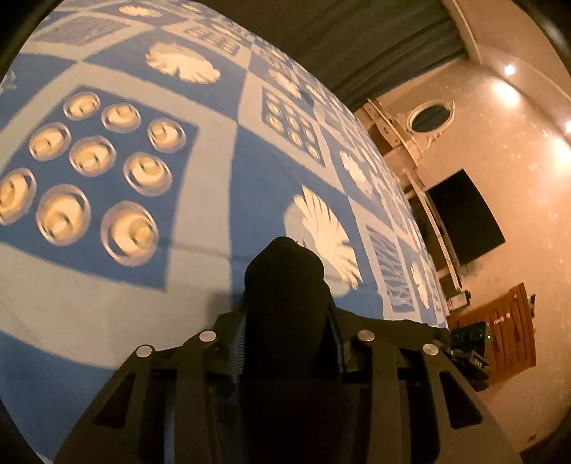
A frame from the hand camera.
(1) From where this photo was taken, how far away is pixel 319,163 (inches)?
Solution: 13.9 inches
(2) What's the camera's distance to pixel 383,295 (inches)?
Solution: 11.7 inches
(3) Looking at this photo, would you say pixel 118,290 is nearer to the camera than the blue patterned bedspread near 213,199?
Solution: yep
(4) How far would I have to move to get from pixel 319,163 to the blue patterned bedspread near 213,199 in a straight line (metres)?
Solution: 0.244 metres
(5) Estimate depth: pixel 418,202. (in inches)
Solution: 71.0 inches
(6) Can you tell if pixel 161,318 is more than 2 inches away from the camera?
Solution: yep
